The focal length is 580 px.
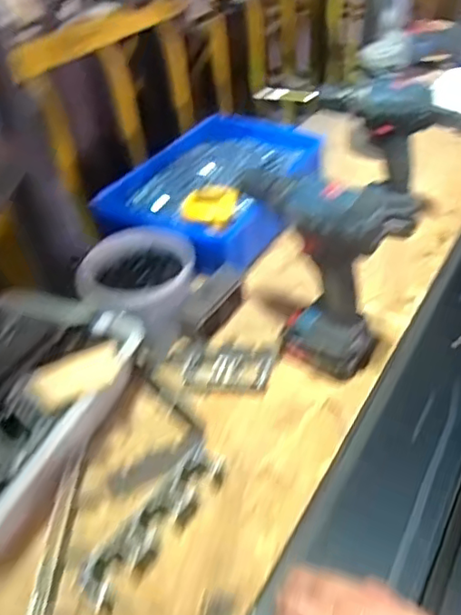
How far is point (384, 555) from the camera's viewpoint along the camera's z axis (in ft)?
1.720

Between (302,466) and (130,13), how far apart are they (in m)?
0.707

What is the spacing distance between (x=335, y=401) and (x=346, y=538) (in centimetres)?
13.4

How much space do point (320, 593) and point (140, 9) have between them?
0.840m

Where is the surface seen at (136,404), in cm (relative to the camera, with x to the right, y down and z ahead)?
(-8.8, 9.6, 63.2)

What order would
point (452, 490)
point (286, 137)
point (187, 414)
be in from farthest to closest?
point (286, 137)
point (187, 414)
point (452, 490)

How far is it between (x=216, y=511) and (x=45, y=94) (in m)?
0.652

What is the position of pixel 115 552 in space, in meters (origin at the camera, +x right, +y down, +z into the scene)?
(-0.084, 0.193, 0.507)

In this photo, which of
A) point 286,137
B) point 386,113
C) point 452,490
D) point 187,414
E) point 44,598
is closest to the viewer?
point 44,598

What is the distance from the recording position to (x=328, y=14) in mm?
1927

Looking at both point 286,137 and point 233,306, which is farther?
point 286,137

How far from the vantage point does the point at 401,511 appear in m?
0.543

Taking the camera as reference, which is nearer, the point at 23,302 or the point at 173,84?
the point at 23,302

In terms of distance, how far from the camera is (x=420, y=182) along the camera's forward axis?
0.902 m

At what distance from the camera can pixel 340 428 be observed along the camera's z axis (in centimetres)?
58.9

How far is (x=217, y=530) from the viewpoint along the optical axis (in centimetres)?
52.9

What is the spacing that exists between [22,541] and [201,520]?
0.488ft

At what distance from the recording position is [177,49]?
1.040 m

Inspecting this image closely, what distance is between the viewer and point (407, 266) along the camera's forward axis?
763 mm

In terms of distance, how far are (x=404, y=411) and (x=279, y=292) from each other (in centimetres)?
23.9

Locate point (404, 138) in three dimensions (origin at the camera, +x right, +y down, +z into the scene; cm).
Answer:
(23.2, -22.4, 71.9)

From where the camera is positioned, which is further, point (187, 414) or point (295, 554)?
point (187, 414)

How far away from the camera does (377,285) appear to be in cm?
72.8
